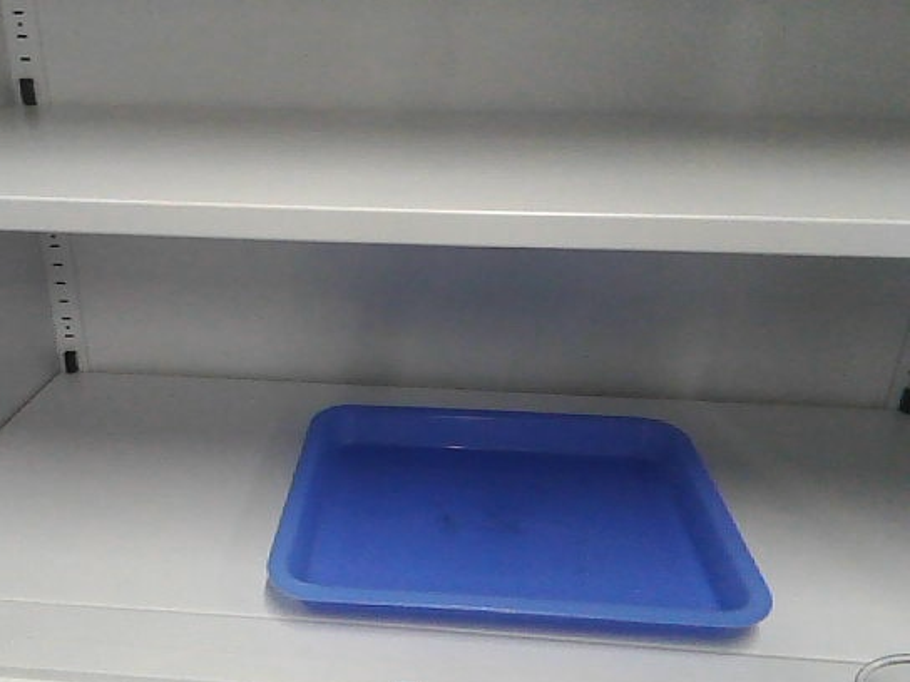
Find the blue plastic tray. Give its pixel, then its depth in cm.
(542, 514), 66.1 cm
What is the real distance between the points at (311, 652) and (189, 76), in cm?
55.0
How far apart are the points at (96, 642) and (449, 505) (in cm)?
28.7
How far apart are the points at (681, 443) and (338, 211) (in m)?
0.415
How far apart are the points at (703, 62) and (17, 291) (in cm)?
66.9
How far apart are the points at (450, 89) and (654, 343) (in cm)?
32.8
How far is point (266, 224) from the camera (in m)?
0.453
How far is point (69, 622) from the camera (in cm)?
55.3
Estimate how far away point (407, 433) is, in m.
0.758
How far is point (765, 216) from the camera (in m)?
0.428
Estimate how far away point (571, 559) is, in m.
0.611
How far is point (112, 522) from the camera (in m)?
0.656
